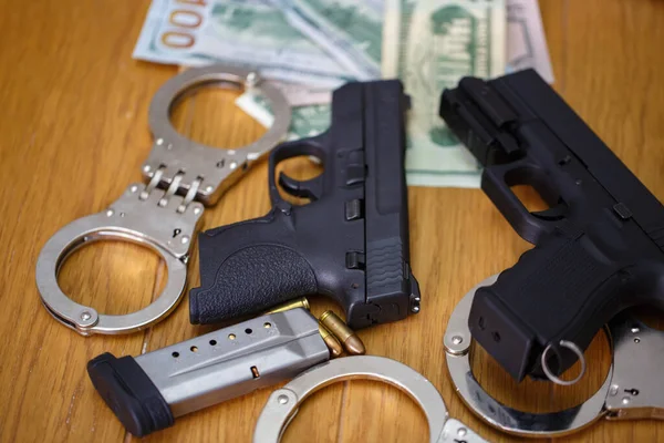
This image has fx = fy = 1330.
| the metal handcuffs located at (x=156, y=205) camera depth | 746 mm. |
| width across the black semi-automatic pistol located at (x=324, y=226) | 103 mm. |
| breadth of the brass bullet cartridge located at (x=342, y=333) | 8 mm. |
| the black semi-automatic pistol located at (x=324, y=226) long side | 154 mm. |
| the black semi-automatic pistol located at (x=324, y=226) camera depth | 707 mm. |
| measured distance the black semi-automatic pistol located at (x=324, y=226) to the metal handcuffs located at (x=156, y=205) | 103 mm. |
